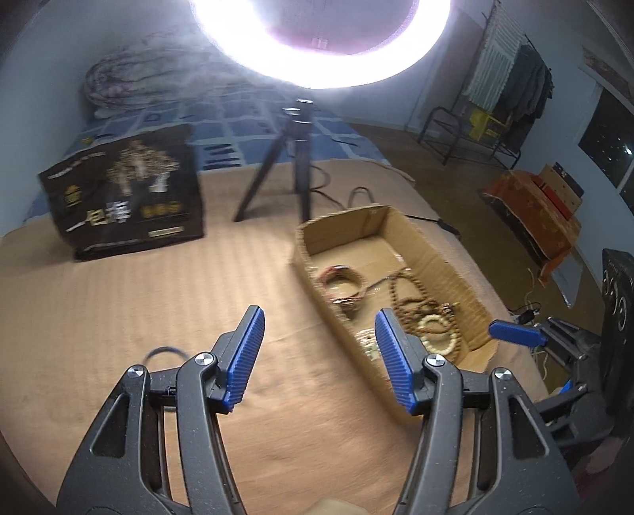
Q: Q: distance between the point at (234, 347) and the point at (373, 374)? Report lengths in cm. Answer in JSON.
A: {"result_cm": 18}
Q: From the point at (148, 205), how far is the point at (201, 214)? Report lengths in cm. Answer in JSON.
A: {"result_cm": 8}
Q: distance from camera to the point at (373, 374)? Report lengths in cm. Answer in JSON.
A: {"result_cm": 21}
